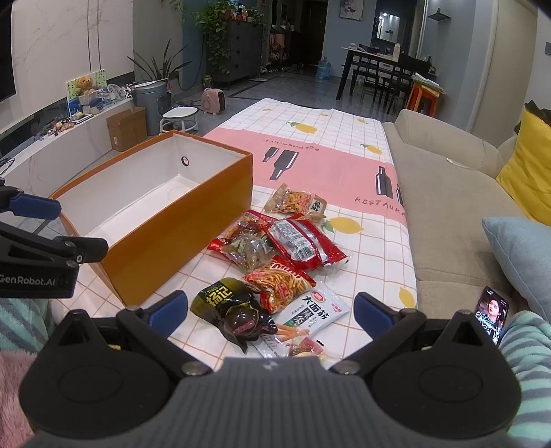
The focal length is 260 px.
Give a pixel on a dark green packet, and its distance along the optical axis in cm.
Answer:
(224, 300), 28.9 cm

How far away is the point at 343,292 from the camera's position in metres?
0.361

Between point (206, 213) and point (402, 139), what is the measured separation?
95.2 cm

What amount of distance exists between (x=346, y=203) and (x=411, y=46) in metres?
4.893

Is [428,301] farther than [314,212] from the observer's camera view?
No

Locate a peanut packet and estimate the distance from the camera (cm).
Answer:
(293,202), 47.5 cm

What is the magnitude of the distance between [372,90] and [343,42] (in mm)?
1192

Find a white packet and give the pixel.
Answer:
(317,310)

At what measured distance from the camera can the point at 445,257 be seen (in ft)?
1.421

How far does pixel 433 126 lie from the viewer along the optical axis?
922mm

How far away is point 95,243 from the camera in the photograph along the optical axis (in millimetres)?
147

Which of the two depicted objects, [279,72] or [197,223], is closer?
[197,223]

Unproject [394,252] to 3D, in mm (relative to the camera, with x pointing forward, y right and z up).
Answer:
(425, 221, -34)

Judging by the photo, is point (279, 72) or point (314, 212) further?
point (279, 72)

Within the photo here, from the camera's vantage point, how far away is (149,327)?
0.237 feet

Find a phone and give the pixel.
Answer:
(491, 314)

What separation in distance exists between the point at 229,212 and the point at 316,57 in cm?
565.2

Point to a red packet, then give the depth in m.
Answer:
(303, 241), 0.366 m

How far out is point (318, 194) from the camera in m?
0.542

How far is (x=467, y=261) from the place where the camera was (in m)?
0.423

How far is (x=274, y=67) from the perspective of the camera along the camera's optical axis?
168.89 inches

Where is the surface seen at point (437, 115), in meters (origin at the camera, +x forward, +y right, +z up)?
(2.189, 1.838, 1.305)
